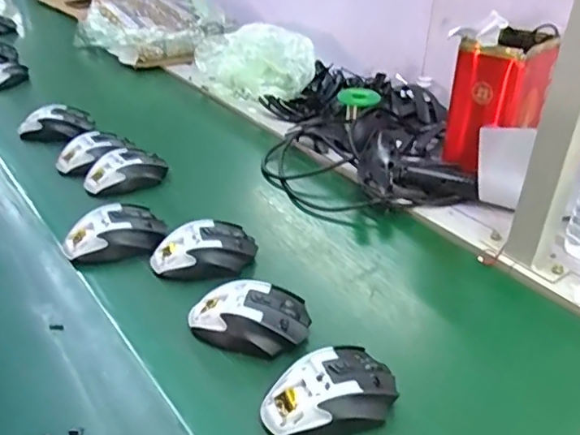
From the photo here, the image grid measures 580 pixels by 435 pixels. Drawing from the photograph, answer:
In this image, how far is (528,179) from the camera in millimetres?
608

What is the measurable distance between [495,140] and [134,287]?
0.47 m

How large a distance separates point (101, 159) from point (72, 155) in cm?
5.7

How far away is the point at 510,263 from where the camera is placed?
2.133 ft

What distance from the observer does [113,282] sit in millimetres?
632

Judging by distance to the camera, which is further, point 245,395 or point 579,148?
point 579,148

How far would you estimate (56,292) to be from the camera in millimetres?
593

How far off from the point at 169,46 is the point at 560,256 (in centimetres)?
90.8

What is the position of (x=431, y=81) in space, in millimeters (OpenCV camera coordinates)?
(255, -245, 1013)

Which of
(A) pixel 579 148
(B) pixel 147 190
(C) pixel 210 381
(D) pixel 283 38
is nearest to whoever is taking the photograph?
(C) pixel 210 381

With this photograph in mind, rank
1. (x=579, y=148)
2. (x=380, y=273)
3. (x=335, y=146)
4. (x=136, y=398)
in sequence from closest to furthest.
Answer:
(x=136, y=398) → (x=579, y=148) → (x=380, y=273) → (x=335, y=146)

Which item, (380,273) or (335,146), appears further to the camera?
(335,146)

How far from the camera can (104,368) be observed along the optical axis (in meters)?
0.48

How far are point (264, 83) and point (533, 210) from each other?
57.4 cm

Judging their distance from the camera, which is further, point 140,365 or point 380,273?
point 380,273

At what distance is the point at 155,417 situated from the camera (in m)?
0.45

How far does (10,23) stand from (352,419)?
1.32m

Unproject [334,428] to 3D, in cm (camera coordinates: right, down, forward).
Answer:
(3.5, 16.7, 44.6)

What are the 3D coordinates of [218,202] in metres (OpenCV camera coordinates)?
(-0.169, -0.035, 1.324)

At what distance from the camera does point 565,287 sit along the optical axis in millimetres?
615

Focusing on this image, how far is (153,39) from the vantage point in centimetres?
118.7

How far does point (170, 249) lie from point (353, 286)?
0.21 meters

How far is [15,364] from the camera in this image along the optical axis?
19.53 inches
